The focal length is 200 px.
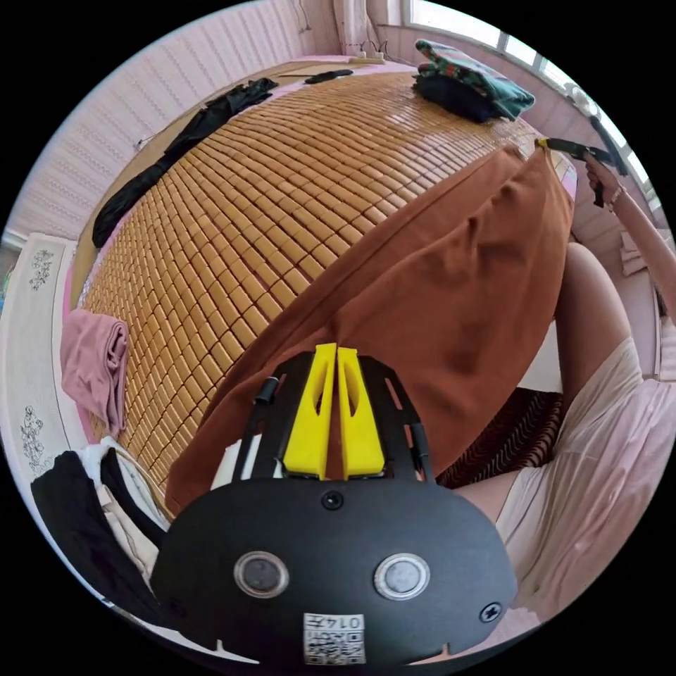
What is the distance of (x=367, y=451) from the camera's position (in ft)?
0.21

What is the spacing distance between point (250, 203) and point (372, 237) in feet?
0.88

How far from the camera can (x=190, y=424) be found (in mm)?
288

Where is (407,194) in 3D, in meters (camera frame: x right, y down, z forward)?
(0.124, -0.278, 0.295)

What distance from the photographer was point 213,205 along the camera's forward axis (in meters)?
0.33

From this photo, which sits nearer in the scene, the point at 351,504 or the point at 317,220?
the point at 351,504

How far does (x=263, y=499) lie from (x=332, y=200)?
402 mm

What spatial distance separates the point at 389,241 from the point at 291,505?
303 millimetres

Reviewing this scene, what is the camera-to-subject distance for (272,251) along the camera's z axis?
0.30 meters

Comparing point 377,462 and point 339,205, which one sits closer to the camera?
point 377,462

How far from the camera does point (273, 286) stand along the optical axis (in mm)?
295

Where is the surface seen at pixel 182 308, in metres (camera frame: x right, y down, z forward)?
(-0.308, -0.068, 0.309)

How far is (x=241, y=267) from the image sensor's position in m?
0.30

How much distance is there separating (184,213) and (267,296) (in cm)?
37.5

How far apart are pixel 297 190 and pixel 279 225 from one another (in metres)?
0.09

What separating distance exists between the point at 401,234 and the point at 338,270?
111mm

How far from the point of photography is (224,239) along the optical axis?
0.32m

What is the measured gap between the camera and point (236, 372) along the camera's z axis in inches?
10.22

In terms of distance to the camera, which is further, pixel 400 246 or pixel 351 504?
pixel 400 246

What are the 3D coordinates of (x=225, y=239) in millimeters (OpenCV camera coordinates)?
(-223, -201, 314)

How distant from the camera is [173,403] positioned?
11.55 inches
